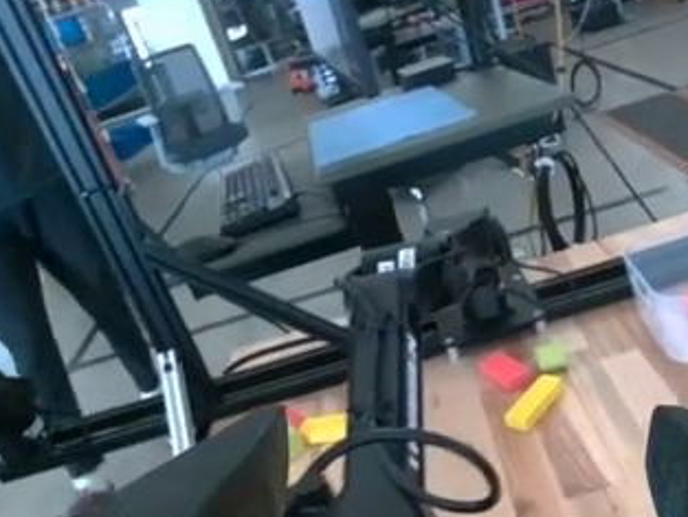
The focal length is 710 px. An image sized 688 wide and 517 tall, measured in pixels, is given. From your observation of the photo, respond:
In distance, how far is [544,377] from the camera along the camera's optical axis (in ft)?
2.349

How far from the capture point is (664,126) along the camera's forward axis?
4113mm

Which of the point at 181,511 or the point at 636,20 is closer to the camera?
the point at 181,511

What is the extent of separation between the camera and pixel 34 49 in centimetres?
73.4

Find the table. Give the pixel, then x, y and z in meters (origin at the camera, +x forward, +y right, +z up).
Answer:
(594, 511), at (0.547, 0.204, -0.205)

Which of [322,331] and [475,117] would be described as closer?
[322,331]

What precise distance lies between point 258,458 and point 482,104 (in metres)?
1.273

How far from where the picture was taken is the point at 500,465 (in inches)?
25.16

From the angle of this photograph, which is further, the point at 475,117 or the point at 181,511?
the point at 475,117

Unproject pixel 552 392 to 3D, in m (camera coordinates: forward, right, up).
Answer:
(0.692, 0.211, -0.135)

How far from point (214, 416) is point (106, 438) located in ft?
0.495

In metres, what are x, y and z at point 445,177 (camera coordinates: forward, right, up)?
(1.223, 0.176, 0.137)

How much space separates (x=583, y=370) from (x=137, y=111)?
16.859 ft

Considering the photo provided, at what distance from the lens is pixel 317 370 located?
88.9 centimetres

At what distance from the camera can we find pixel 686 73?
4.941m

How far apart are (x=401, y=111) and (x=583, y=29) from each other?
508.7 centimetres

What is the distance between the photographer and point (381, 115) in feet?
4.770

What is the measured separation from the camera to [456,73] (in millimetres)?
1624
